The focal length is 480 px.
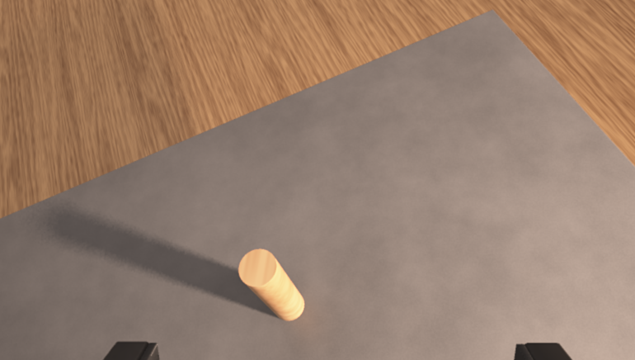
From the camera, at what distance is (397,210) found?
1.114 ft

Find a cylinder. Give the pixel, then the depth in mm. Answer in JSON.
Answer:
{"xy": [271, 284], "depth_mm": 251}

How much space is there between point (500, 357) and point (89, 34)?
77.56 inches

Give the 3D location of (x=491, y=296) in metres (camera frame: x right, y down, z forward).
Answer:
(0.110, 0.073, 0.301)

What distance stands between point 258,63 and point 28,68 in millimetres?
915

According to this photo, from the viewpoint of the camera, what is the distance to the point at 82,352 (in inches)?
12.83

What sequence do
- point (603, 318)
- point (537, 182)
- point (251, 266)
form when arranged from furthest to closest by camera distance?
point (537, 182), point (603, 318), point (251, 266)

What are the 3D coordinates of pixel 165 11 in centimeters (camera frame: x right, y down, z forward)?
(-58.6, -64.9, 184.2)

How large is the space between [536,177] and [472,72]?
103 millimetres

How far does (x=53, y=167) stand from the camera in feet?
5.105

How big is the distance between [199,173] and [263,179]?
5.4 cm

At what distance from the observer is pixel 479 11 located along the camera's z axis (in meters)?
1.585

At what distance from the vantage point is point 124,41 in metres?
1.796

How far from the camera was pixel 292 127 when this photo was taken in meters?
0.389

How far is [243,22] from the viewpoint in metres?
1.741

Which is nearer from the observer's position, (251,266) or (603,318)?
(251,266)

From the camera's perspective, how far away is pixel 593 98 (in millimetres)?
1359

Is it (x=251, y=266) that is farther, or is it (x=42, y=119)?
(x=42, y=119)
